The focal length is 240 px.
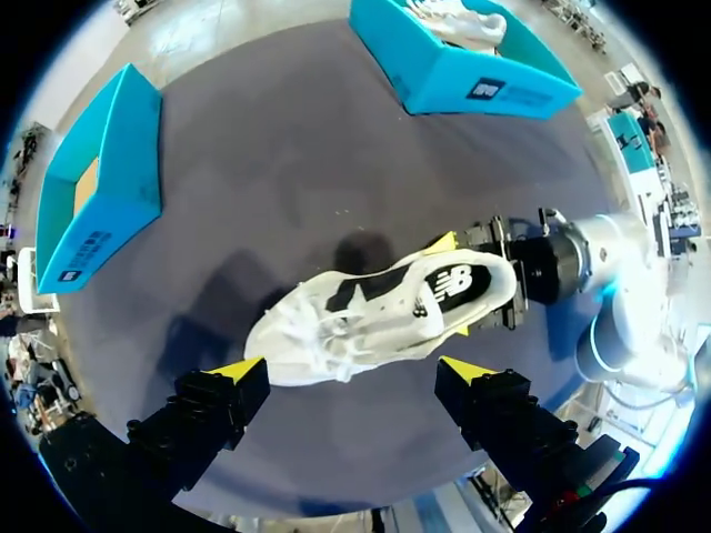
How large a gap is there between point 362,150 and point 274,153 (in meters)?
0.12

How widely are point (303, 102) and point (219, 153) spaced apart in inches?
5.64

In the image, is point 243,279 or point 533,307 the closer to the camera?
point 243,279

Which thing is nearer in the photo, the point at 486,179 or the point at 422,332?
the point at 422,332

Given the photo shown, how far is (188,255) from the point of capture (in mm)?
267

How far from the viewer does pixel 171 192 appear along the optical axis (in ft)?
0.86

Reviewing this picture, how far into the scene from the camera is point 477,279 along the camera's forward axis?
0.24m

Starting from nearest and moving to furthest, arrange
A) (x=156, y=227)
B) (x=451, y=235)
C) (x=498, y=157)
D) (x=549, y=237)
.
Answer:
(x=549, y=237) < (x=451, y=235) < (x=156, y=227) < (x=498, y=157)

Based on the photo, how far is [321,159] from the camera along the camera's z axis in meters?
0.28

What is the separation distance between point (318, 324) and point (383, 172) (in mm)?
203

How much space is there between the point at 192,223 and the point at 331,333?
0.805 ft

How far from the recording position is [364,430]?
11.19 inches

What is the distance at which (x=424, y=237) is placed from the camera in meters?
0.29

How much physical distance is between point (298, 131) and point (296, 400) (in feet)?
1.20

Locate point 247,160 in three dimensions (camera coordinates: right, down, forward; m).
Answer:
(-0.144, -0.152, 0.270)

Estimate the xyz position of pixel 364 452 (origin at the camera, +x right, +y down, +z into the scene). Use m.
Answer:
(0.018, 0.279, 0.285)

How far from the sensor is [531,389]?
302 millimetres

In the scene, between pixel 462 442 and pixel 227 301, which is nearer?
pixel 227 301

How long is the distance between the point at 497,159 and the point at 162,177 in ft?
1.76

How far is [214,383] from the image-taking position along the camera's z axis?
71 mm

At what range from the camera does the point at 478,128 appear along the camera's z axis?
290mm

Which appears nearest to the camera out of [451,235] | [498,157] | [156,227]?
[451,235]

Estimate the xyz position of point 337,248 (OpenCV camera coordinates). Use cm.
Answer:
(-2.0, -2.8, 27.9)
